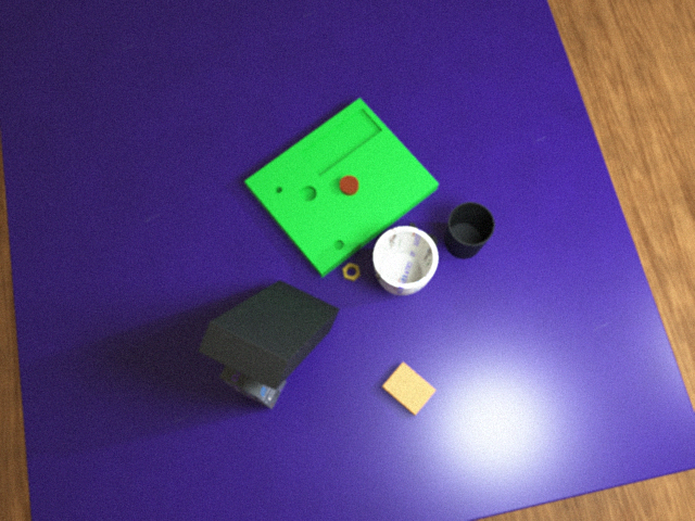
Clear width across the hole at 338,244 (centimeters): 1.3
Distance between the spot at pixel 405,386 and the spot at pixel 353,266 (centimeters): 16.0
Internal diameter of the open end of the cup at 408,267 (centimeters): 6.5
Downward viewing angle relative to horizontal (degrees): 73
